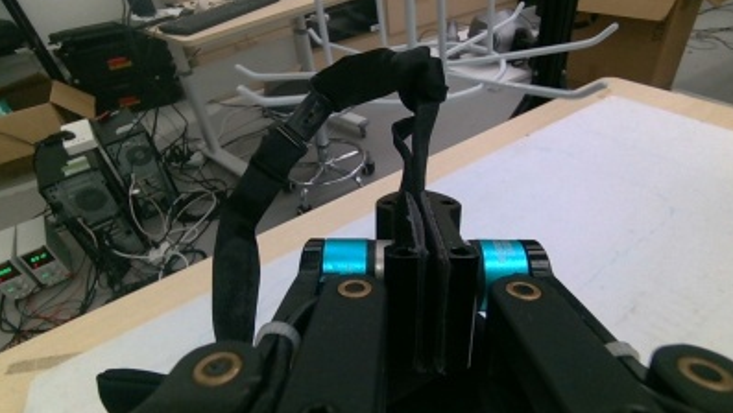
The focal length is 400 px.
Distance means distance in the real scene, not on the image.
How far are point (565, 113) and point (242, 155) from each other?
157.1 cm

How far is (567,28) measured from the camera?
4.930 feet

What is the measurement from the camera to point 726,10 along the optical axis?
2.735 m

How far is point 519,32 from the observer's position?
2.196 m

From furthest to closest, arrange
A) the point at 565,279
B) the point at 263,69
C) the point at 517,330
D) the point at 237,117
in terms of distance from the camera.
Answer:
1. the point at 237,117
2. the point at 263,69
3. the point at 565,279
4. the point at 517,330

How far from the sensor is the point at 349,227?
0.440 m

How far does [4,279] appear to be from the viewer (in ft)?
4.209

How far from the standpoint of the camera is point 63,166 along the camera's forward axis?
1.245 meters

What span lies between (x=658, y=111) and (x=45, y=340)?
793 mm

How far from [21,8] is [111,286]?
74.70 inches

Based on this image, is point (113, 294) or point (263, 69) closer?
point (113, 294)

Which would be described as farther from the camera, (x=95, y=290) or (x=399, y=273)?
(x=95, y=290)

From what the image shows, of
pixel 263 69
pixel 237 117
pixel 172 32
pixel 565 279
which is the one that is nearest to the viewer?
pixel 565 279

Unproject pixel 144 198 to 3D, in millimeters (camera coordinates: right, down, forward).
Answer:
(-813, -31, 1482)

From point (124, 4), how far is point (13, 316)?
3.809 feet

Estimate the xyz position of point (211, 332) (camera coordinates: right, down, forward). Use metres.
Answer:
(-0.135, 0.110, 0.351)

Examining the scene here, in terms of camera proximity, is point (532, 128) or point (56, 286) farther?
point (56, 286)

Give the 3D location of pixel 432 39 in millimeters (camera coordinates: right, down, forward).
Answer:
(489, -1228, 2928)

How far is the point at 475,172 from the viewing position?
49.3 centimetres

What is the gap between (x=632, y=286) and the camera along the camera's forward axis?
0.338 metres

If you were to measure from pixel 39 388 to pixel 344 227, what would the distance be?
0.294 metres

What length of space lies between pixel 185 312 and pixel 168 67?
7.914 ft

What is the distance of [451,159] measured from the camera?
0.543 meters
